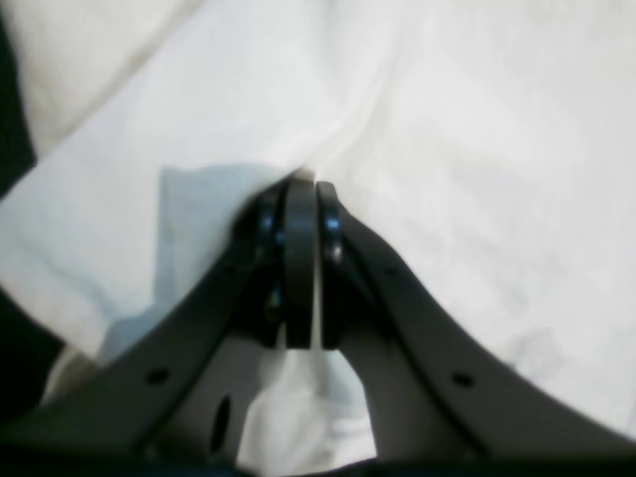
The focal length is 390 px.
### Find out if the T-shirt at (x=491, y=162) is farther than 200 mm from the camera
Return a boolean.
false

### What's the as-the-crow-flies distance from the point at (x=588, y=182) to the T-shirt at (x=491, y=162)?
43 mm

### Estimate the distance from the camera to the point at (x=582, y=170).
152 mm

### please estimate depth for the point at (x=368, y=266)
86 mm

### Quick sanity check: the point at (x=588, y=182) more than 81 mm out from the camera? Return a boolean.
true

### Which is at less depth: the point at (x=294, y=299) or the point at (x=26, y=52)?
the point at (x=294, y=299)

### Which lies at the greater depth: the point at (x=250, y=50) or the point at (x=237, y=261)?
the point at (x=250, y=50)

